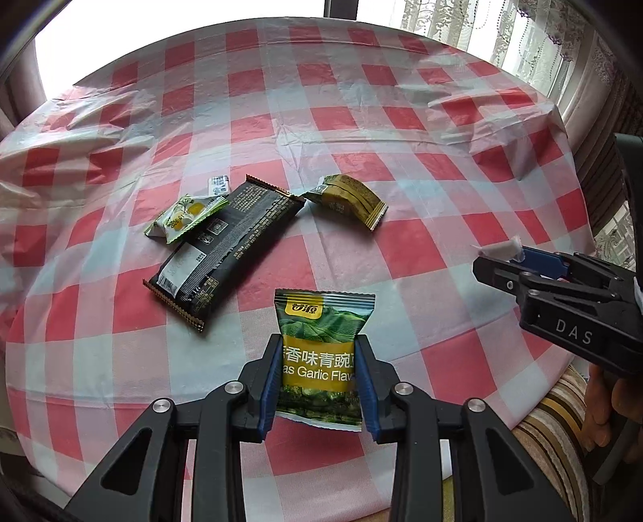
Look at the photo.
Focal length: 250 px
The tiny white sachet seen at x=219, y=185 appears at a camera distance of 20.2 cm.
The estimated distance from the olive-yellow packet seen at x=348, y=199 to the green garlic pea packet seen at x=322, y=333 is 11.5 cm.
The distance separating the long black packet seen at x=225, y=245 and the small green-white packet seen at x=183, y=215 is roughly 4.6 cm.
